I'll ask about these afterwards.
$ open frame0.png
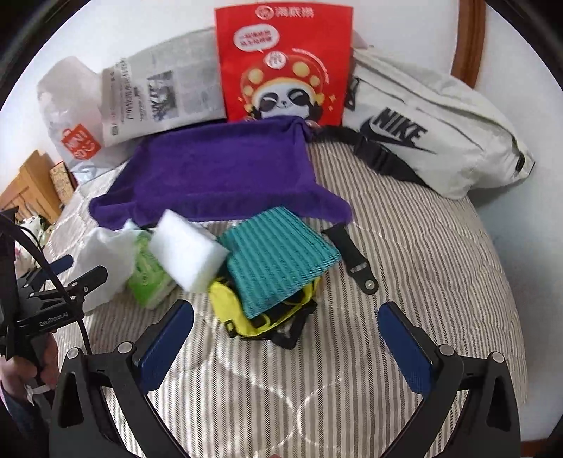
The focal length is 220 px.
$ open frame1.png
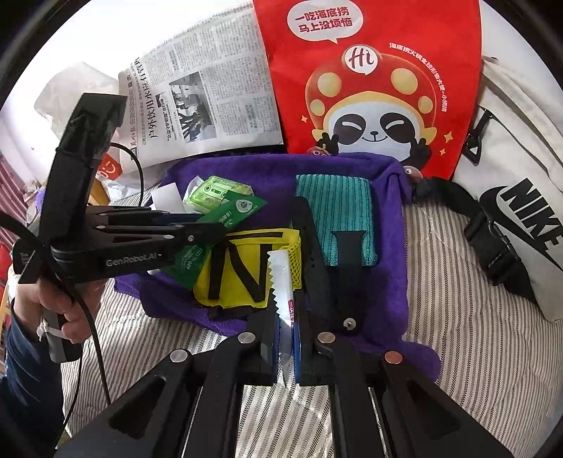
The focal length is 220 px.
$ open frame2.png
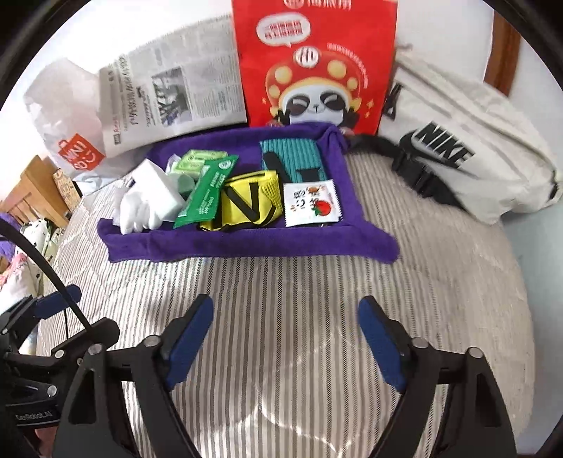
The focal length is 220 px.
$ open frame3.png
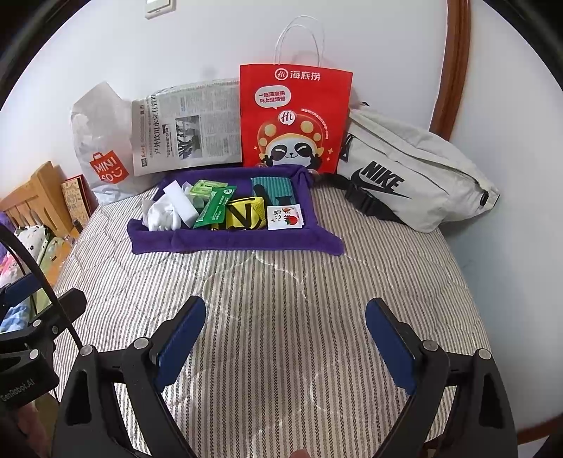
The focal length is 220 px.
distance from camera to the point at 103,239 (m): 0.365
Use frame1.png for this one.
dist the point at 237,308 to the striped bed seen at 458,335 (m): 0.203
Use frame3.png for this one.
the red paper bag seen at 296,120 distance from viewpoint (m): 0.412
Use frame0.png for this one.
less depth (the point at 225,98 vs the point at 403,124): point at 403,124
